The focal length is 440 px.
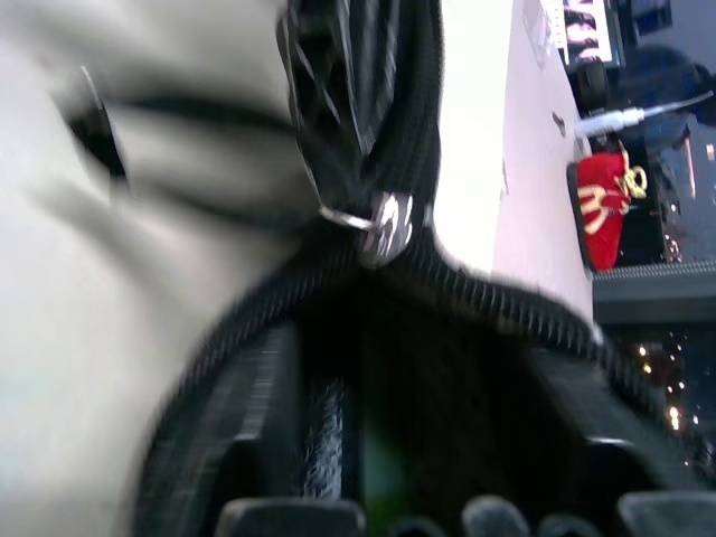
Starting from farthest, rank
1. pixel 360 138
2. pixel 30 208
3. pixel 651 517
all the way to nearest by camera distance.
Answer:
1. pixel 30 208
2. pixel 360 138
3. pixel 651 517

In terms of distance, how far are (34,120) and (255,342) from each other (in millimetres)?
87

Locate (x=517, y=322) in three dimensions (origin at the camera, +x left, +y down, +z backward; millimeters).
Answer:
(-26, 8, -68)

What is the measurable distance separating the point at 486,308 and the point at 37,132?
0.112 metres

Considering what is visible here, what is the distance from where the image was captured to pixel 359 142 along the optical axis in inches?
2.88

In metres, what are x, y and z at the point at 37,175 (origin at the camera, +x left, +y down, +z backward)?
(0.077, -0.023, -0.106)

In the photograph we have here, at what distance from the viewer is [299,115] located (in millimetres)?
78

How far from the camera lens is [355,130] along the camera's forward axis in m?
0.073

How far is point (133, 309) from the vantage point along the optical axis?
12.1 cm

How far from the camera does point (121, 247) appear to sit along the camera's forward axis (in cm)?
12.0

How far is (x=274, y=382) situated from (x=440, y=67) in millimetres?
62

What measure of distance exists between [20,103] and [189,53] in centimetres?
5.1

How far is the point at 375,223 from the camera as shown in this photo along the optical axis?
72 millimetres

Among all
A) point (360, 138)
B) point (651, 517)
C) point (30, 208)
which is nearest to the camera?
point (651, 517)

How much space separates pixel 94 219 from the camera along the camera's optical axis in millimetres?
115

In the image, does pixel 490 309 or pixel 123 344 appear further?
pixel 123 344

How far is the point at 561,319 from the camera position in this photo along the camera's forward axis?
0.068m

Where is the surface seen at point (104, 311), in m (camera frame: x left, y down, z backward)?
(0.065, 0.011, -0.115)

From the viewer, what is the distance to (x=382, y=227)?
0.072m

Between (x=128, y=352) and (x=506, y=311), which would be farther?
(x=128, y=352)

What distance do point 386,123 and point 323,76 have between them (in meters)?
0.013

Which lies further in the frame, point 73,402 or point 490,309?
point 73,402

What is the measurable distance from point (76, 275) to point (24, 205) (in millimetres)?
20
